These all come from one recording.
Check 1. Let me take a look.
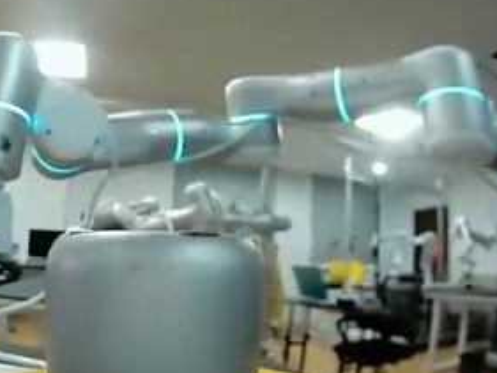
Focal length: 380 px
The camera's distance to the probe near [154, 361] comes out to 0.2 ft.
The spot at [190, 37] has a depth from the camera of 9.2 ft.
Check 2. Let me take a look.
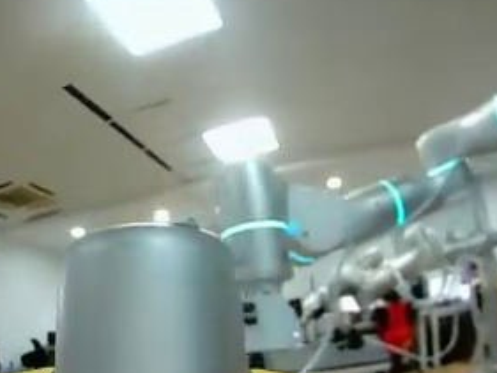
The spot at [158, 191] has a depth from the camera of 14.6 ft.
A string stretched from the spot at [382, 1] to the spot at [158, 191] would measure 10.9 ft.
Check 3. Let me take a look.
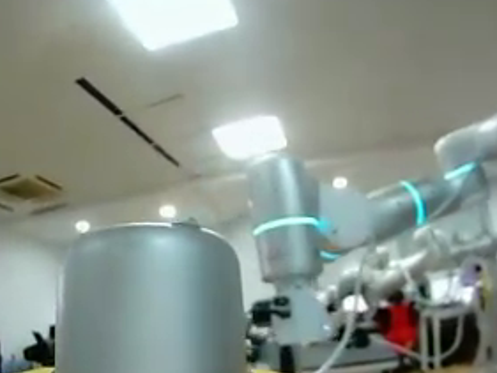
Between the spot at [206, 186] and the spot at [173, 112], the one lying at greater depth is the spot at [206, 186].
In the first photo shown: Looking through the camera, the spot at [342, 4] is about 7.7 ft away.
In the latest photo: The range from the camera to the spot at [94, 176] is 12.7 ft.
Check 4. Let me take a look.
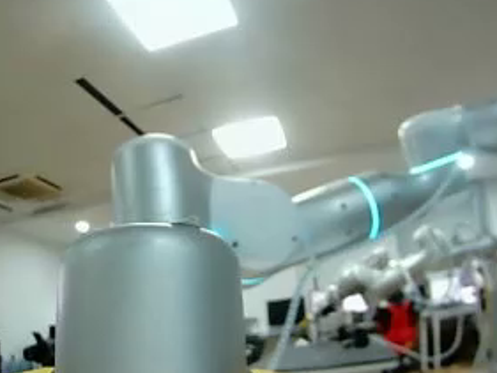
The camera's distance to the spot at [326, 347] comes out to 6.8 ft.
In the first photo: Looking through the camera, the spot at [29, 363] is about 1.5 ft away.
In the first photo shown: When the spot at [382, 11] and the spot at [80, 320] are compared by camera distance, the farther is the spot at [382, 11].
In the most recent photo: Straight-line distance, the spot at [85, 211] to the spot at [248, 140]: 8.5 ft.
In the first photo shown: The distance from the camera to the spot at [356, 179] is 17.5 ft.
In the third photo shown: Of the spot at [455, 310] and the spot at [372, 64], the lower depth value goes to the spot at [372, 64].
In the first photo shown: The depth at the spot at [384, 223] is 17.6 ft.
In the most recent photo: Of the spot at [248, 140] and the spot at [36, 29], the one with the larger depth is the spot at [248, 140].
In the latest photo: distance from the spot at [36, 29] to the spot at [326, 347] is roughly 8.5 ft
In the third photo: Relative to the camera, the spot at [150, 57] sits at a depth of 7.7 ft.
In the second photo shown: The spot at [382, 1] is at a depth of 6.9 ft.
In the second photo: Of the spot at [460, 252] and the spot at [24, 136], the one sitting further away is the spot at [24, 136].
